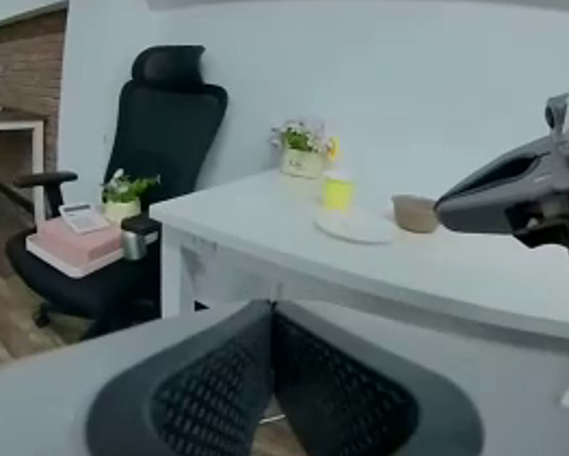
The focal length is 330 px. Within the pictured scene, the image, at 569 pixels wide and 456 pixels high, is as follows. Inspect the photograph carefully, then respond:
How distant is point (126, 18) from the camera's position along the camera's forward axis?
3.500 ft

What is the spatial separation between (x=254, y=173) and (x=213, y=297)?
1.868ft

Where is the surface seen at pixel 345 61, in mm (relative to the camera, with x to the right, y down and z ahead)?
(194, -506, 906)

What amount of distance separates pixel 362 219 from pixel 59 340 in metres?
1.23

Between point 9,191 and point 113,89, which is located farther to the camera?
point 9,191

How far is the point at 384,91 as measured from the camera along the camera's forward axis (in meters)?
0.89

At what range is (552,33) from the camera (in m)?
0.65

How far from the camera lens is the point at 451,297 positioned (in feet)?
1.30

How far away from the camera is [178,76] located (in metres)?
1.04

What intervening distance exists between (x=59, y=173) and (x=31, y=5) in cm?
140.5

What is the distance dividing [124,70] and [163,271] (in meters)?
0.99

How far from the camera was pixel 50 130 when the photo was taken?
1725mm

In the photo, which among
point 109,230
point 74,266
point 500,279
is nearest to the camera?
point 500,279

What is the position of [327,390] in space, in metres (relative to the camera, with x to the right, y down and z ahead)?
(0.012, 0.047, 0.093)

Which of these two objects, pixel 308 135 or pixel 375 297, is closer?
pixel 375 297

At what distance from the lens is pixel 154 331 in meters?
0.09

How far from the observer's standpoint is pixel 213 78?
1.11 metres

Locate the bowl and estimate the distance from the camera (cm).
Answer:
(416,212), 59.9 cm
